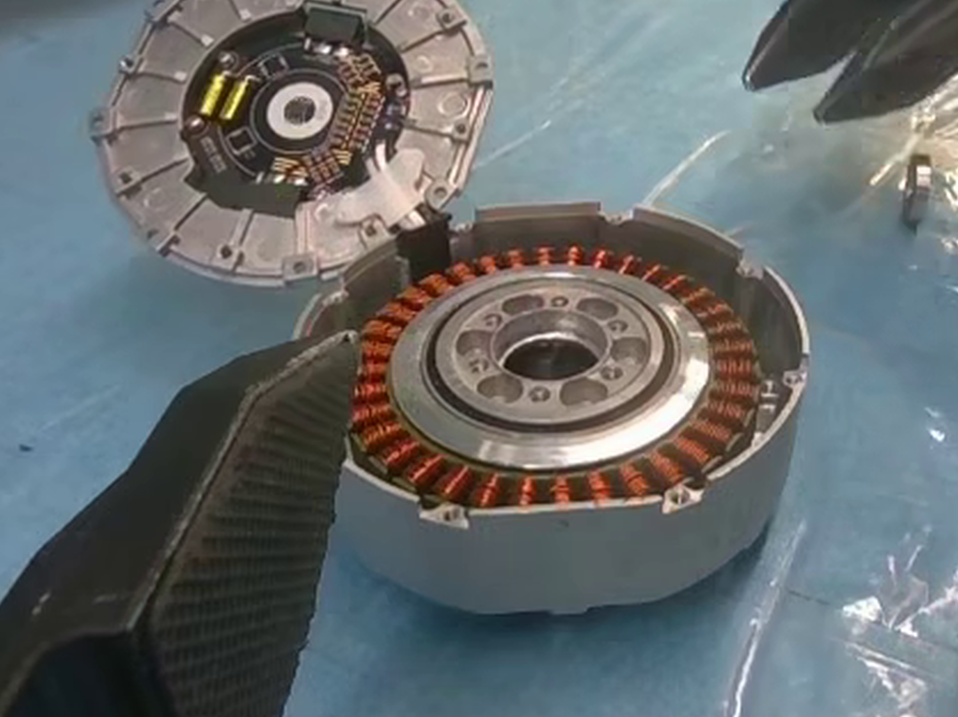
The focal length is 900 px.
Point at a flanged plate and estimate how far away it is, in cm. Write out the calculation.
Position in the image: (296, 113)
Edge pixels: (124, 209), (463, 12)
Apparent span = √((463 − 124)² + (209 − 12)²) = 392 px
Real span ≈ 9.1 cm
Distance = focal length × real span ÷ apparent span = 900 × 9.1 ÷ 392 = 20.9 cm
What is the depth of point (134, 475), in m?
0.070
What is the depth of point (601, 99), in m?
0.341
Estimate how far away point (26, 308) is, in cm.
23.0
